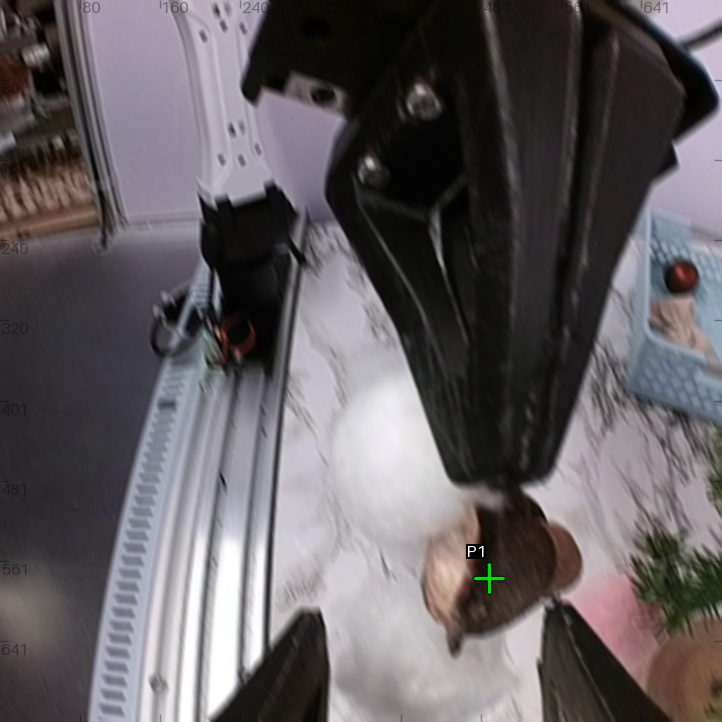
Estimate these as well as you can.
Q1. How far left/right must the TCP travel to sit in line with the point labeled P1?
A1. My estimate is 0.8 centimeters to the right.

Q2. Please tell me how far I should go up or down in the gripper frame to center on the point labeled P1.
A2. Move 2.6 centimeters up.

